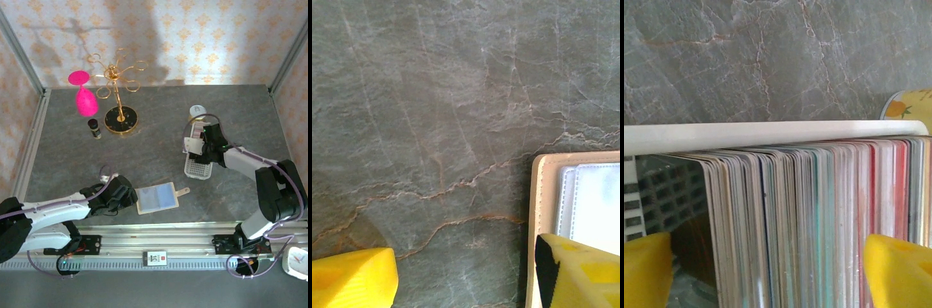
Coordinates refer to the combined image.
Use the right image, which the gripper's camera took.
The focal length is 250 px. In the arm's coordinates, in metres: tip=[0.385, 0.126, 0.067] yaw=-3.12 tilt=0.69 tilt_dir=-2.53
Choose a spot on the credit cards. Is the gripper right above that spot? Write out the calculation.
Credit cards: pixel (819, 218)
Spot straight below the gripper: (771, 246)
Offset right in the picture ≈ 0.017 m
Offset up in the picture ≈ 0.009 m
Picture right, in the arm's axes = (cos(yaw), sin(yaw)) = (cos(-3.12), sin(-3.12)) = (-1.000, -0.022)
Picture up, in the arm's axes = (-sin(yaw), cos(yaw)) = (0.022, -1.000)
Move = offset right × picture right + offset up × picture up = 0.017 × (-1.000, -0.022) + 0.009 × (0.022, -1.000) = (-0.017, -0.009) m
Target = tip + move = (0.385, 0.126) + (-0.017, -0.009) = (0.368, 0.117) m
Distance to move = √((-0.017)² + (-0.009)²) = 0.019 m
Lined up (within 0.02 m)? 0.019 < 0.02, so yes
